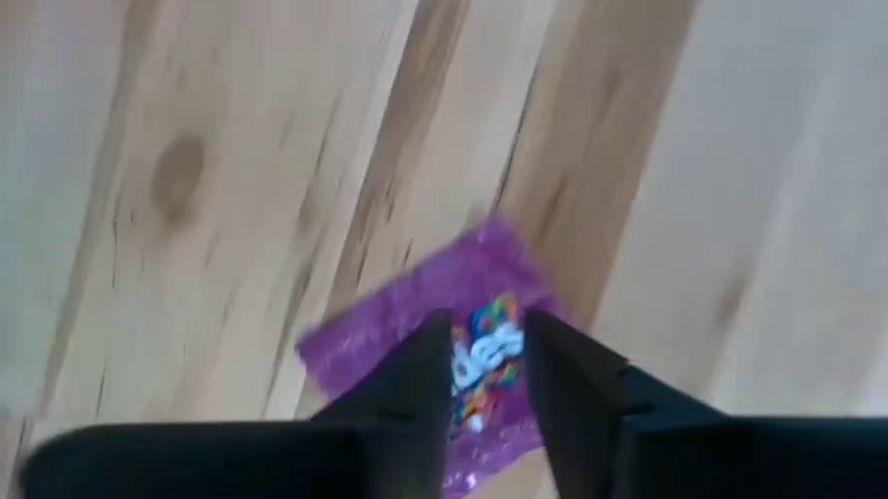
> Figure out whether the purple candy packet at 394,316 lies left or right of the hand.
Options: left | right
left
